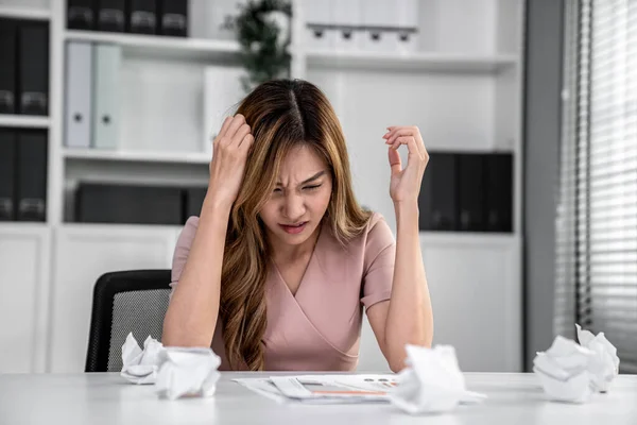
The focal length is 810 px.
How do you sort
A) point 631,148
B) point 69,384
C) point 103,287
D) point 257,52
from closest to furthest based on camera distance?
point 69,384 → point 103,287 → point 631,148 → point 257,52

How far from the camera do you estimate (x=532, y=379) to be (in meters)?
1.22

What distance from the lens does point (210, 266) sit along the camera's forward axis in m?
1.45

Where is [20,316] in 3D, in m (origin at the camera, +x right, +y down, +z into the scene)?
(-1.03, 0.36, 2.79)

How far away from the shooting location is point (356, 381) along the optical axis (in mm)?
1090

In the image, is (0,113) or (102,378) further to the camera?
(0,113)

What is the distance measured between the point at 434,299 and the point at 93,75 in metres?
1.48

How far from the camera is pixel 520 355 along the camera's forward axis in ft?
9.98

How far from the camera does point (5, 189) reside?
280 centimetres

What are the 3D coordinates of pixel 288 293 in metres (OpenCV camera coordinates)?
(-0.06, 0.16, 1.64)

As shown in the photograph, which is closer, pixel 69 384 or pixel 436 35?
pixel 69 384

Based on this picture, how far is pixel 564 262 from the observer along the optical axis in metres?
2.90

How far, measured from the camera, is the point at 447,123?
10.7 ft

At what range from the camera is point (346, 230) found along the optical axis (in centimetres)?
168

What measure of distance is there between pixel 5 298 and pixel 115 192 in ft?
1.70

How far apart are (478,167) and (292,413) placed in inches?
90.1

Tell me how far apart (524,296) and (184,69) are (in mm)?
1576

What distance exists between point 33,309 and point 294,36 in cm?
136

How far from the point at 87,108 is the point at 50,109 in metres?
0.13

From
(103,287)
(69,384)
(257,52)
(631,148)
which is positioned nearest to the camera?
(69,384)

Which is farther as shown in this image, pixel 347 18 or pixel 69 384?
pixel 347 18

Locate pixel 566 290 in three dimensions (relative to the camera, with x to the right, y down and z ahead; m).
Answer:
(0.89, 0.28, 2.88)

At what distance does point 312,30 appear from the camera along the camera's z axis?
3.10 metres
